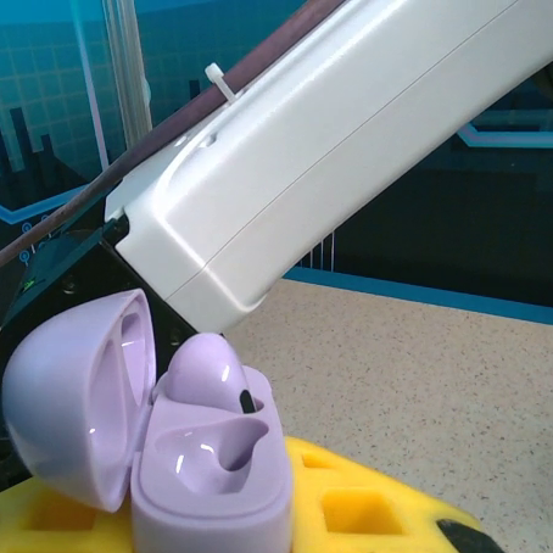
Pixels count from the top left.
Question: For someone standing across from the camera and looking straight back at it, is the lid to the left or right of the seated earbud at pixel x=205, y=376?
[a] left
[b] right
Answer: b

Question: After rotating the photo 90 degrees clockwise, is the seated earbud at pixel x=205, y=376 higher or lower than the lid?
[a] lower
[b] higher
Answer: a

